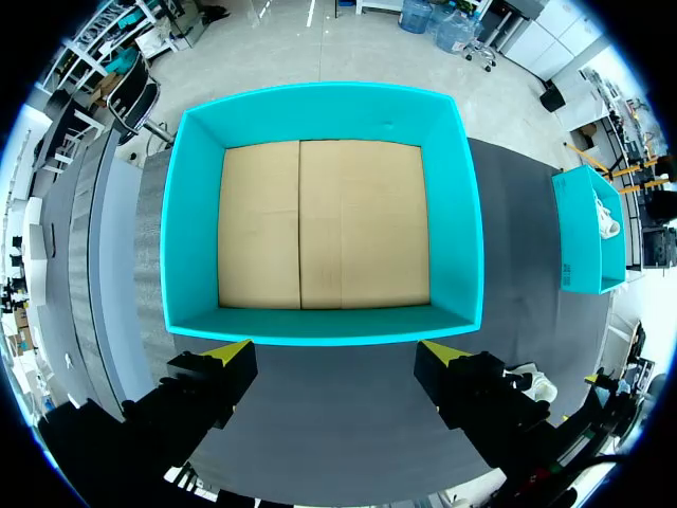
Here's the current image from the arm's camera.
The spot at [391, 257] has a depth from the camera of 34.5cm.
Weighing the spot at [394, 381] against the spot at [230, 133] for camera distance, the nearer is the spot at [230, 133].
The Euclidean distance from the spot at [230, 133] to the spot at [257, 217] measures 15.2cm.
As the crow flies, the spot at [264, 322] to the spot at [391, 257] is 21.1cm.
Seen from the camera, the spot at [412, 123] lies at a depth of 28.2cm.
